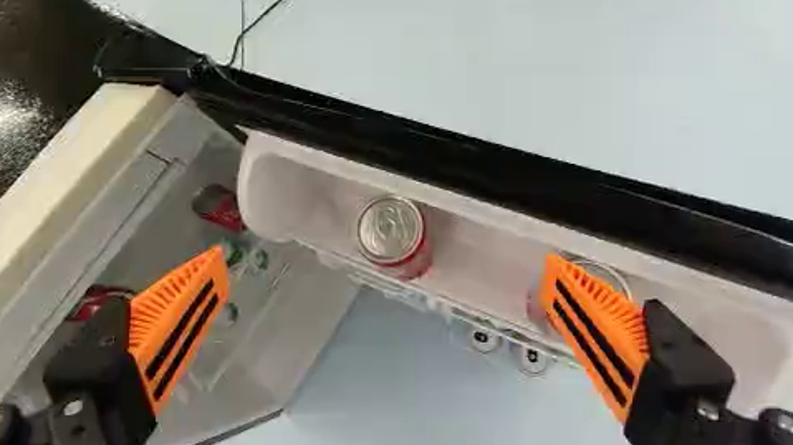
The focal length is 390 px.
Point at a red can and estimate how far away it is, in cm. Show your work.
Position in the image: (391, 227)
Opposite edges: (360, 246), (428, 231)
Size in pixels = √((428 − 360)² + (246 − 231)²) = 70 px
Actual size ≈ 5.3 cm
Depth = focal length × actual size / size in pixels = 390 × 5.3 / 70 = 29.5 cm
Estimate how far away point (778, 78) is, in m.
0.999
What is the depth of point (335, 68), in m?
1.296
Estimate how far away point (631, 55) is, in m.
1.106
